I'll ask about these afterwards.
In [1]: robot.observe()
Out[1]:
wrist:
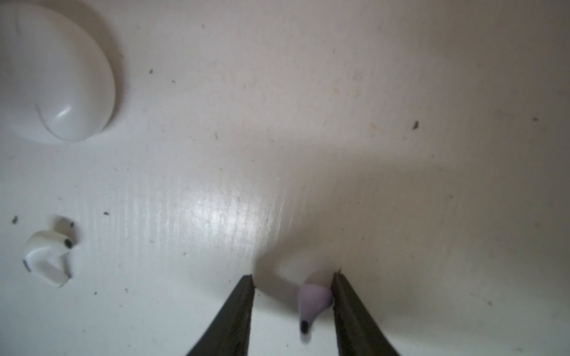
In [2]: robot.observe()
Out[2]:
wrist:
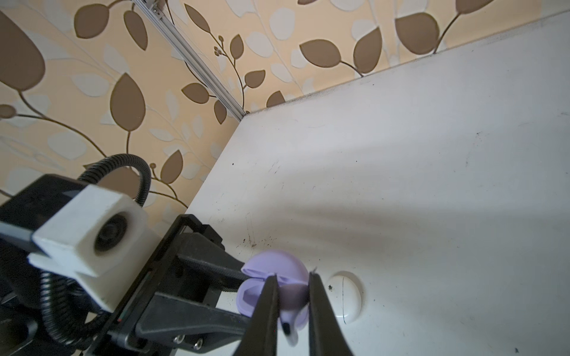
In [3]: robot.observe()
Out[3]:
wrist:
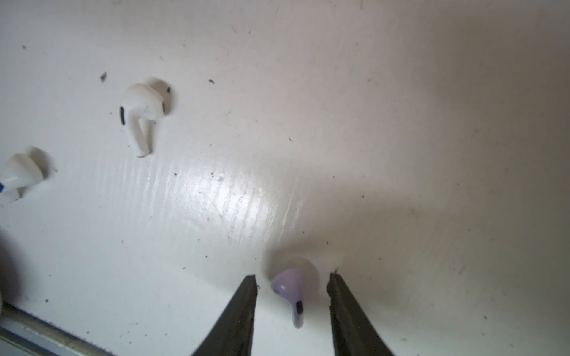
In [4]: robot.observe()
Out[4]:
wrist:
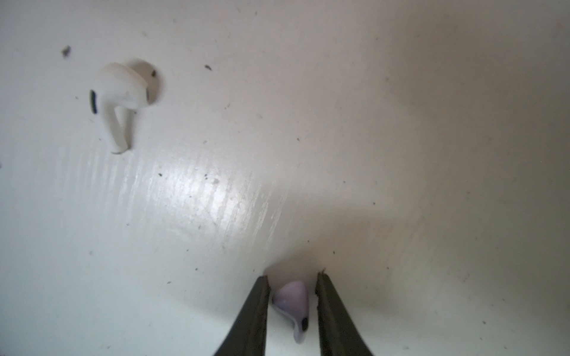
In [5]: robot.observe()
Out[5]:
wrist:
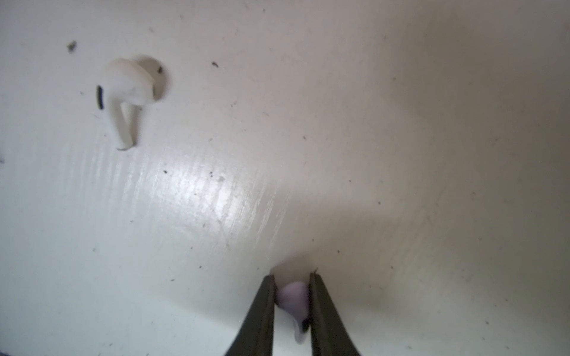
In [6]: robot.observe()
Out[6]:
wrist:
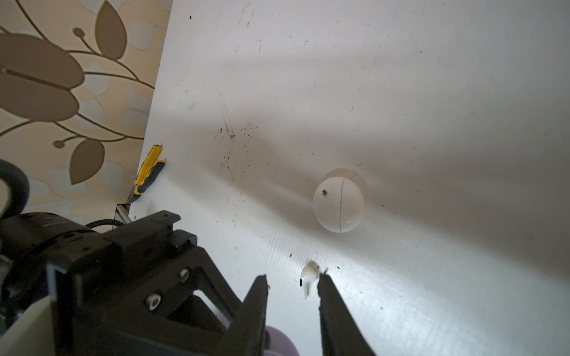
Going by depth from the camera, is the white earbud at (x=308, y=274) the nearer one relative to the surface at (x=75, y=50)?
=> yep
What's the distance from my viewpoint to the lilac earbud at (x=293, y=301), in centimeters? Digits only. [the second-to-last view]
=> 8.7
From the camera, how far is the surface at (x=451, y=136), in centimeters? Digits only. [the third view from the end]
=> 8.4
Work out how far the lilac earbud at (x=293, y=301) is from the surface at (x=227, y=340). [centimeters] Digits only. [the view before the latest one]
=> 4.7
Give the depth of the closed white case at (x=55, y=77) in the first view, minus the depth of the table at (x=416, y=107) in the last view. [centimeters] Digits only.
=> -10.1
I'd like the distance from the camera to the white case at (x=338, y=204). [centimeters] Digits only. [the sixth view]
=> 18.2
